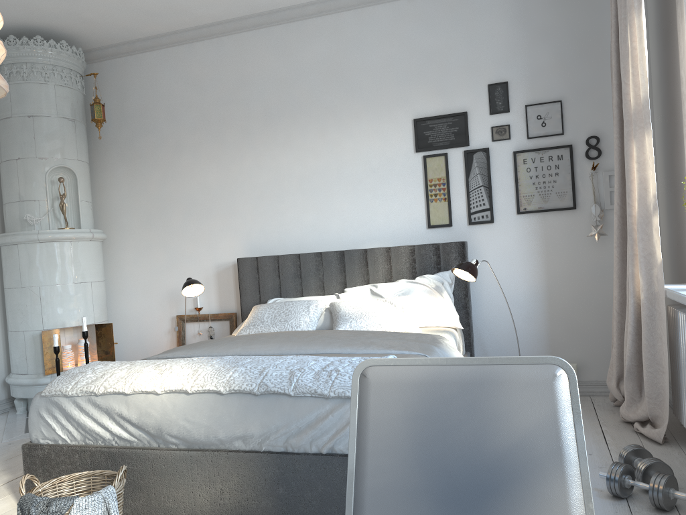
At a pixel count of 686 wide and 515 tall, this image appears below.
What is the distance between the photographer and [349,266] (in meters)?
4.14

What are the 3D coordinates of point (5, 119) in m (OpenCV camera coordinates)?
(-2.45, -1.08, 4.32)

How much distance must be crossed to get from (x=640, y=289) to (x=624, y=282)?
1.44ft

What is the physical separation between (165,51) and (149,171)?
0.95m

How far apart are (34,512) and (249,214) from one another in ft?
9.72

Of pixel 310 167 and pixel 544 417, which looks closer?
pixel 544 417

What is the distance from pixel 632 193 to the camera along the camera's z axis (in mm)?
2920

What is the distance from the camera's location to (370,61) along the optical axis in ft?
13.8

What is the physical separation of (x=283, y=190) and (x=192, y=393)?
2.43m

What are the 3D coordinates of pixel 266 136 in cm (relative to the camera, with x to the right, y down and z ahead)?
(-58, -99, 447)

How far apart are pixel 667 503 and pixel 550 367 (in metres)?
1.49

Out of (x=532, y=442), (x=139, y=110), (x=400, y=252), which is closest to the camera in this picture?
(x=532, y=442)

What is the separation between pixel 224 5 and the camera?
4163 millimetres

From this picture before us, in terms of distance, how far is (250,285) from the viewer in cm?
438

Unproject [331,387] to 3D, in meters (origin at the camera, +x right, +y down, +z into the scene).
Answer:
(-0.04, 0.42, 2.07)

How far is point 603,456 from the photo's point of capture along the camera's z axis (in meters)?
2.75

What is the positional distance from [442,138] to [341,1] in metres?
1.20

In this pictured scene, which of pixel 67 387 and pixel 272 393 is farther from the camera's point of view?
pixel 67 387

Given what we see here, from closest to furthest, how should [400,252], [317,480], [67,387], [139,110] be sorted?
[317,480]
[67,387]
[400,252]
[139,110]

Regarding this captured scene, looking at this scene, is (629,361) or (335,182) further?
(335,182)

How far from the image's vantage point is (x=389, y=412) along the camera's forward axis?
1149 millimetres

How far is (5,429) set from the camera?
400 centimetres

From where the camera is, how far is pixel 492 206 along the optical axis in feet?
13.0
